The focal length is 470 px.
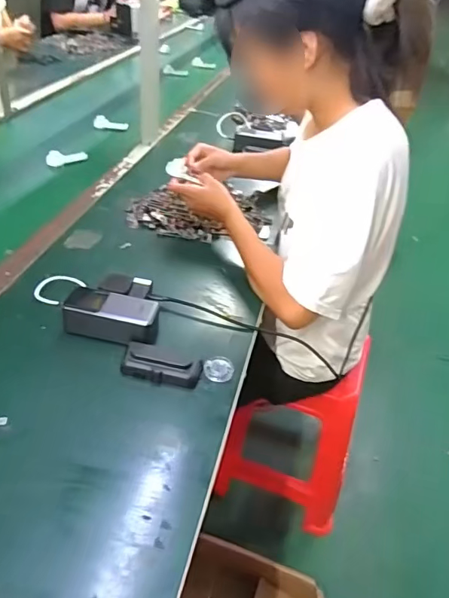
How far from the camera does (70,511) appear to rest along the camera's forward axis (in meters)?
0.49

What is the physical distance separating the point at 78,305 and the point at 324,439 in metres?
0.65

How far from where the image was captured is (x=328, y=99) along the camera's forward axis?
74.0 centimetres

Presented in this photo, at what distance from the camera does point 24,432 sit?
547 mm

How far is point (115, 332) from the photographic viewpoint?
666 millimetres

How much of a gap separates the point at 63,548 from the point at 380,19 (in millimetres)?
773

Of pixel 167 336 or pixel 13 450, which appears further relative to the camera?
pixel 167 336

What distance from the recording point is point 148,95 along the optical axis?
117.0 cm

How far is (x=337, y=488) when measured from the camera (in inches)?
44.73

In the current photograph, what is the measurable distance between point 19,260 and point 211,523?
33.63 inches

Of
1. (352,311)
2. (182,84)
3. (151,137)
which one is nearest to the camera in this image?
(352,311)

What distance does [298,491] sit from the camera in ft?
3.62

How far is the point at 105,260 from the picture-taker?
82.4 cm

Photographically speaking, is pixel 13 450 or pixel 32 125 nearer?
pixel 13 450

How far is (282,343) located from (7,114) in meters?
1.01

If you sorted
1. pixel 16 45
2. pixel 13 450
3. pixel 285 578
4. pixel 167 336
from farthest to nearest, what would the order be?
pixel 16 45 > pixel 285 578 > pixel 167 336 > pixel 13 450

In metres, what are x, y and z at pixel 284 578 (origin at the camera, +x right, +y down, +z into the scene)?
(0.134, 0.628, 1.056)

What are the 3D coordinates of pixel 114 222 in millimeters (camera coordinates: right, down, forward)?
(-213, -149, 915)

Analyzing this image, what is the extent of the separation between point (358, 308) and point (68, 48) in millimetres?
1736

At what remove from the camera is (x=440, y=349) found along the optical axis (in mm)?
2191

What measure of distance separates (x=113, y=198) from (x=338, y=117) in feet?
1.60

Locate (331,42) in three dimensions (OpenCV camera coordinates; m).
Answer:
(0.153, -0.368, 0.675)
